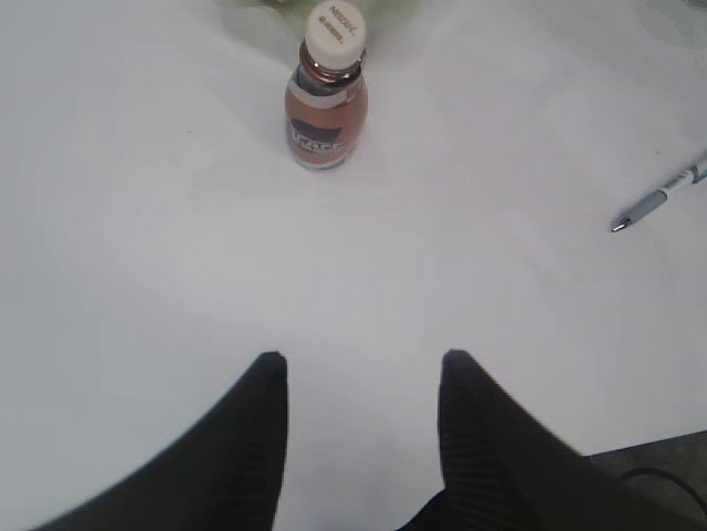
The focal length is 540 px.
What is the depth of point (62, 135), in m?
0.424
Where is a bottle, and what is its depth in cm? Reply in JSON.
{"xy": [327, 93], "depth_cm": 32.2}
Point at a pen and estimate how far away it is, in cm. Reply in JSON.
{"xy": [696, 174], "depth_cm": 47.1}
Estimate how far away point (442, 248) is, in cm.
44.3
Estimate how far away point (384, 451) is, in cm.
41.5
